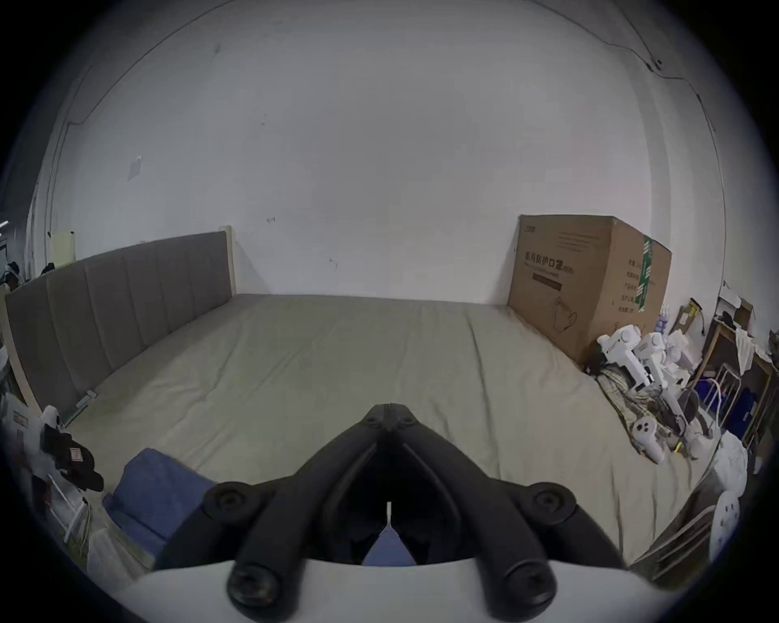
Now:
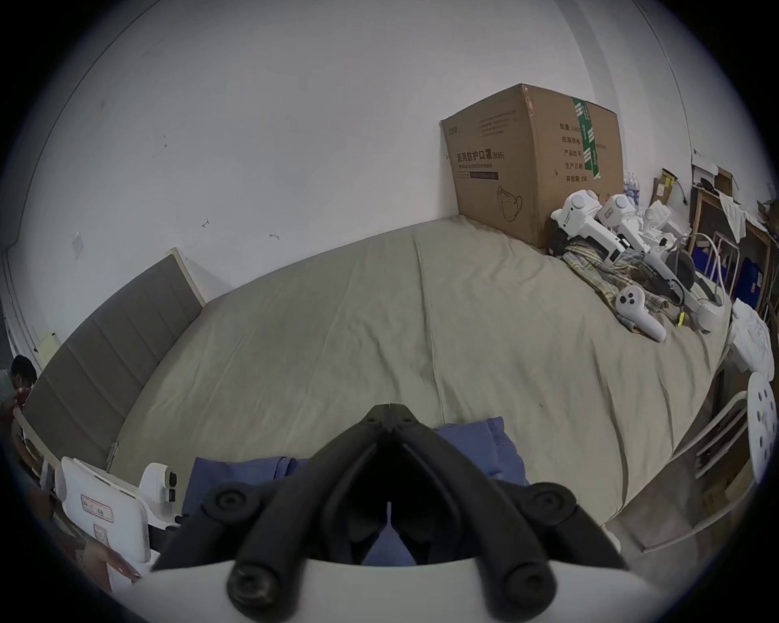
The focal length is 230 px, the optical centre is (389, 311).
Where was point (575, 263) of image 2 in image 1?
[607, 387]
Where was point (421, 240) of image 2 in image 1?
[476, 324]
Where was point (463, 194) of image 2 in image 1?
[518, 289]
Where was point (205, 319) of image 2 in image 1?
[235, 312]
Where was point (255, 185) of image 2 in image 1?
[335, 206]
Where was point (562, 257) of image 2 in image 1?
[597, 378]
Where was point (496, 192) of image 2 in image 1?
[554, 301]
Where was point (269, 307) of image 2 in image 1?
[317, 335]
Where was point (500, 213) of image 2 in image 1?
[550, 321]
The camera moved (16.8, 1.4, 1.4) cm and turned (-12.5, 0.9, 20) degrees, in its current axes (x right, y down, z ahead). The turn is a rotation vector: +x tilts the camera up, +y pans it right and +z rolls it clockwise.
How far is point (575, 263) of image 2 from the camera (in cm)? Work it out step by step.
In image 1: (607, 387)
Lens distortion: too large to triangulate
Estimated depth ≈ 44.6 cm
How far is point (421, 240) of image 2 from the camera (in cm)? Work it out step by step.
In image 1: (476, 324)
Lens distortion: small
Without the rotation = (476, 324) rotated by (12.5, -0.9, -20) degrees = (465, 244)
Shift in x = 465 − 421 = 44 px
Pixels from centre = 465 − 389 = 76 px
Depth = (focal length × move right − pixels from centre × move ahead) ÷ shift = (230 × 16.8 − 76 × 1.4) ÷ 44 = (3864 − 106.4) ÷ 44 = 3757.6 ÷ 44 = 85.4 cm
